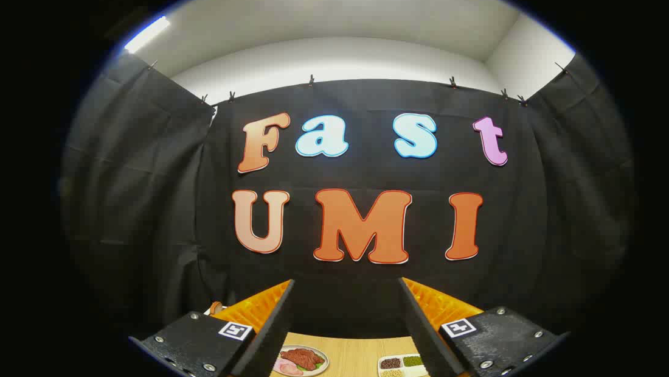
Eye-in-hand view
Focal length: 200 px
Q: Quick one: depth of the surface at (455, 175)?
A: about 645 mm
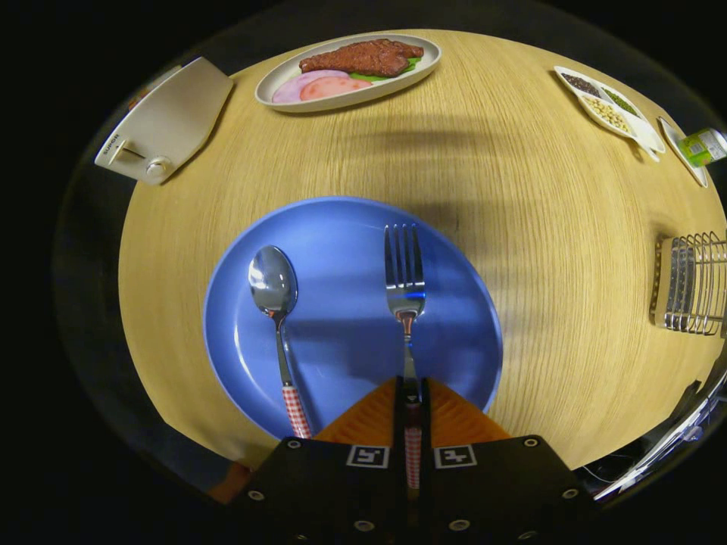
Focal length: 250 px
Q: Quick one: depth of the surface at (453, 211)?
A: about 159 mm
